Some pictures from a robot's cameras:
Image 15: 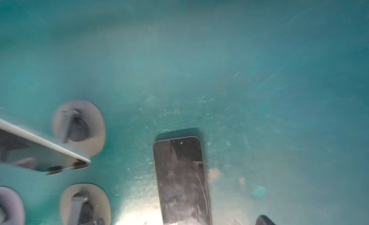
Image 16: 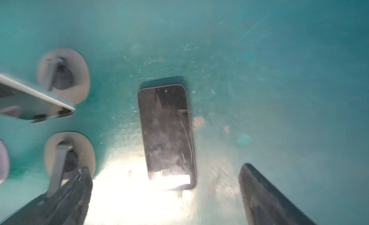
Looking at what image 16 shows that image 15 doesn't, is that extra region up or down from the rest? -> down
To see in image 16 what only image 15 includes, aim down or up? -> up
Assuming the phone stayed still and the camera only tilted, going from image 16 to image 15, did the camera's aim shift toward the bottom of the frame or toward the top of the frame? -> toward the top of the frame
